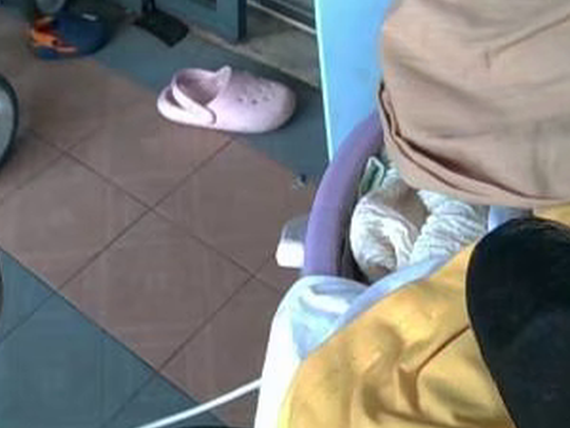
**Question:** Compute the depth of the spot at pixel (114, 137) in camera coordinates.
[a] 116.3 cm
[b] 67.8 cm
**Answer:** [a] 116.3 cm

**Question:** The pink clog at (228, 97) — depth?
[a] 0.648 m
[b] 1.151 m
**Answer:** [b] 1.151 m

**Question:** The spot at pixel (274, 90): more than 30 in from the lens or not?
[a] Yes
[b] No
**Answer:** [a] Yes

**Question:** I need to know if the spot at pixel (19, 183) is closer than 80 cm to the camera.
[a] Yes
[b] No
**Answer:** [b] No

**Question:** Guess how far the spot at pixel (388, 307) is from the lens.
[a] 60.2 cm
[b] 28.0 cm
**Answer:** [b] 28.0 cm

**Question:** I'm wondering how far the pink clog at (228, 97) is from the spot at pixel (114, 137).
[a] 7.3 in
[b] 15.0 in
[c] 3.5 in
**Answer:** [a] 7.3 in

